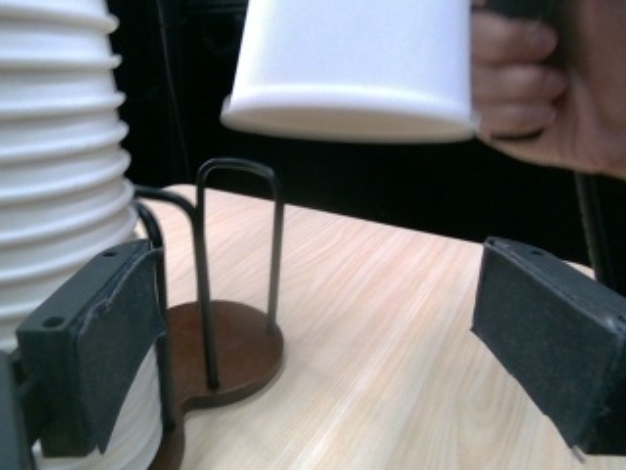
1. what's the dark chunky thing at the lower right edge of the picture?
it's one of the gripper's jaws.
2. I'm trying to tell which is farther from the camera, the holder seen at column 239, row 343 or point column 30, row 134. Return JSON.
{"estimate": "holder seen at column 239, row 343"}
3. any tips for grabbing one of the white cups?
squeeze gently so it doesn't crush
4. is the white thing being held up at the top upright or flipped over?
flipped over, rim down
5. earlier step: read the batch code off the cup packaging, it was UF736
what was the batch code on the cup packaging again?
UF736
